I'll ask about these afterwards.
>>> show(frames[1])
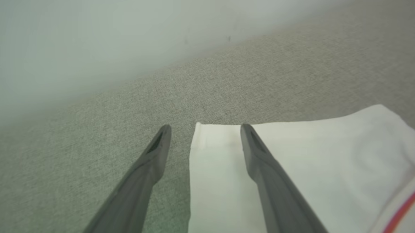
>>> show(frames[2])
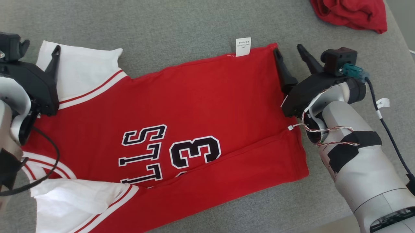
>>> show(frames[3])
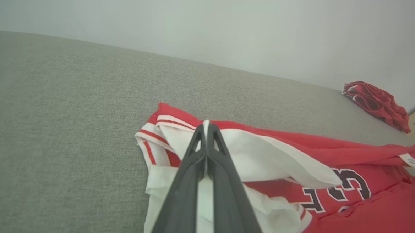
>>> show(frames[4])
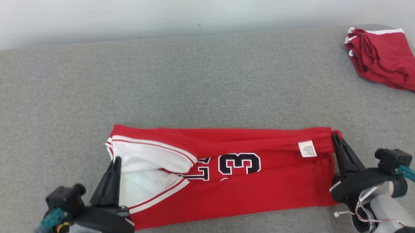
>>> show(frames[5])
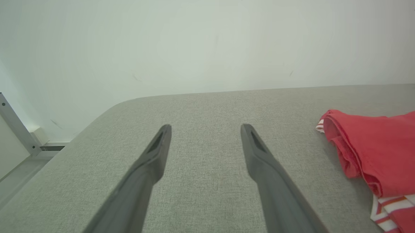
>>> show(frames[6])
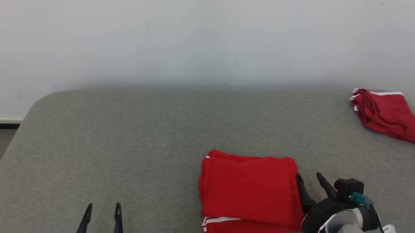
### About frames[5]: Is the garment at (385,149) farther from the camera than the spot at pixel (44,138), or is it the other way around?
Checking the garment at (385,149) against the spot at pixel (44,138), the farther from the camera turns out to be the spot at pixel (44,138).

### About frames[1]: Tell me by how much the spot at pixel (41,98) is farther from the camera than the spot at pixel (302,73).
From the camera, the spot at pixel (41,98) is more distant than the spot at pixel (302,73) by 110 millimeters.

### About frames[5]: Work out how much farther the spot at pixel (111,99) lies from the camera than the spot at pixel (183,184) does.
The difference in camera distance, the spot at pixel (111,99) minus the spot at pixel (183,184), is 496 millimeters.

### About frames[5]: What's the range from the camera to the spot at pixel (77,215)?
The distance between the lens and the spot at pixel (77,215) is 204 millimeters.

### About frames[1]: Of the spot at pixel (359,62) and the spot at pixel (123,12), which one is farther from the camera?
From the camera's viewpoint, the farther of the spot at pixel (123,12) and the spot at pixel (359,62) is the spot at pixel (123,12).

